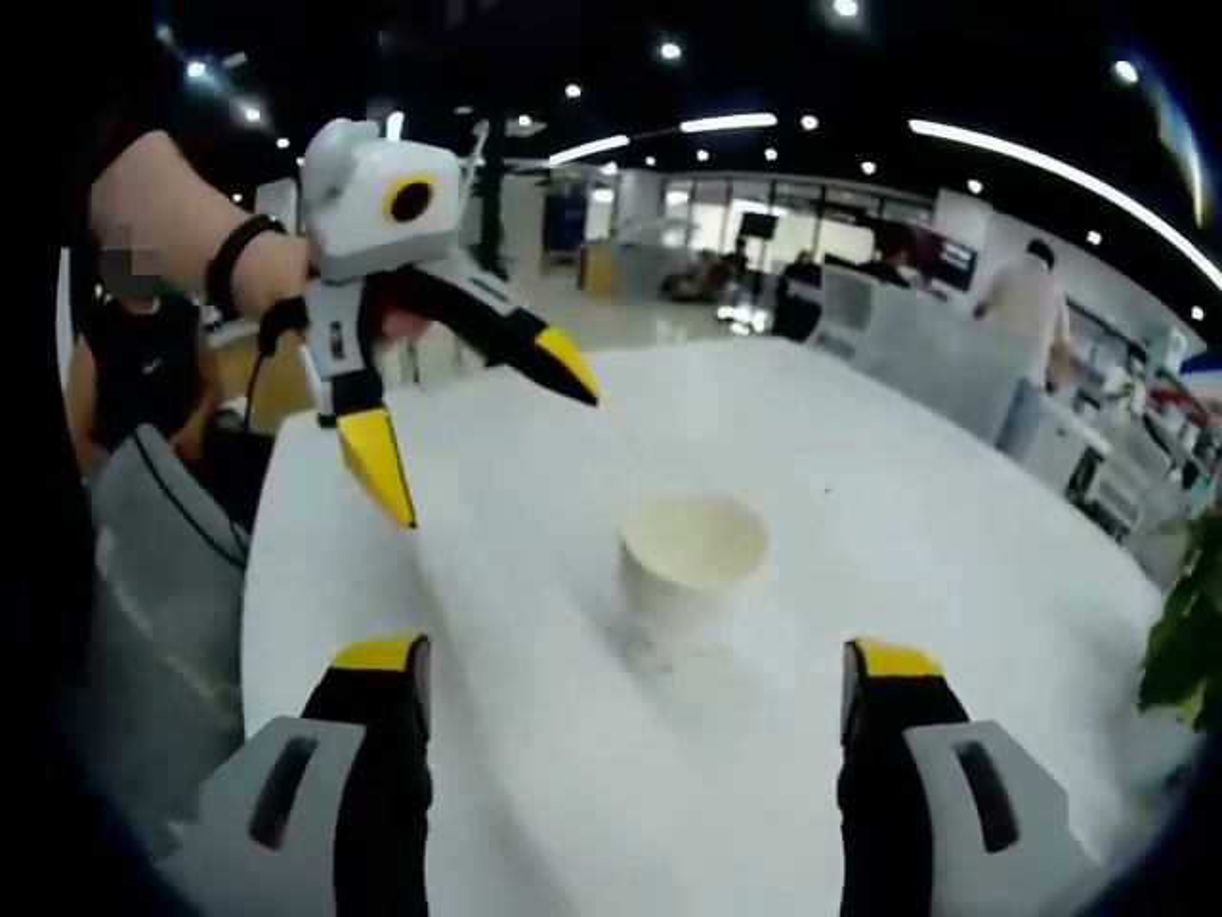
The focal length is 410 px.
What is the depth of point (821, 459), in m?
0.499
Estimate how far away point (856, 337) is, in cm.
181.2
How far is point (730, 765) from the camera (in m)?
0.182
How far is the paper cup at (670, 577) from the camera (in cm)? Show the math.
Actual size: about 6.0 cm
Edges: (621, 577), (747, 577)
Size in pixels = 747 - 621 = 126 px
Depth = focal length * actual size / size in pixels = 410 * 6.0 / 126 = 19.5 cm
